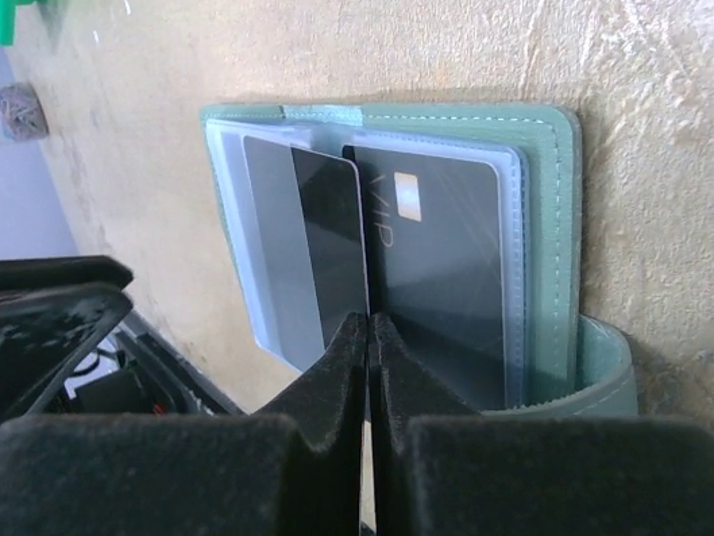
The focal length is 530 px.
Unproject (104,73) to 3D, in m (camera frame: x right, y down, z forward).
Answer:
(-0.151, -0.116, 0.318)

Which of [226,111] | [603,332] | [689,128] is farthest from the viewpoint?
[226,111]

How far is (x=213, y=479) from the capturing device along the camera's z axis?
1.27 inches

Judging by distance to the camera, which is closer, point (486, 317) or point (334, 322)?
point (486, 317)

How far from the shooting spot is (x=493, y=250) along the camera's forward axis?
0.11 metres

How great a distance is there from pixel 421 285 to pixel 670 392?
57mm

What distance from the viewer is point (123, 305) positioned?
17.9cm

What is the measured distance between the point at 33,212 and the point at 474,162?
728 millimetres

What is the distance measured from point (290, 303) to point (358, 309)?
0.04 m

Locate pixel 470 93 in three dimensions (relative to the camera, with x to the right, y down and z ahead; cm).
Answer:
(2.4, -3.6, 10.9)

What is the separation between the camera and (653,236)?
88 millimetres

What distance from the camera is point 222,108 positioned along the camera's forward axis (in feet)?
0.67

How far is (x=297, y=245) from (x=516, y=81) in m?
0.09

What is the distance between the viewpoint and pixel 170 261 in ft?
1.13

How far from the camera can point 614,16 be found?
0.267 ft

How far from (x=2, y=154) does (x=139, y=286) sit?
351 millimetres

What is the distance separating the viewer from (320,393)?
0.09 metres

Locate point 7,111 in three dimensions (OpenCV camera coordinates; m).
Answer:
(-0.344, -0.154, 0.525)

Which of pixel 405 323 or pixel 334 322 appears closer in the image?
pixel 405 323

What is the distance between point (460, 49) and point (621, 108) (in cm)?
3.6

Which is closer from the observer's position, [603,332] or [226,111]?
[603,332]

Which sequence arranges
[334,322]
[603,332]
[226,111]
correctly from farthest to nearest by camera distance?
[226,111] → [334,322] → [603,332]

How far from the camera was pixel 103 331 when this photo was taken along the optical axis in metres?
0.18
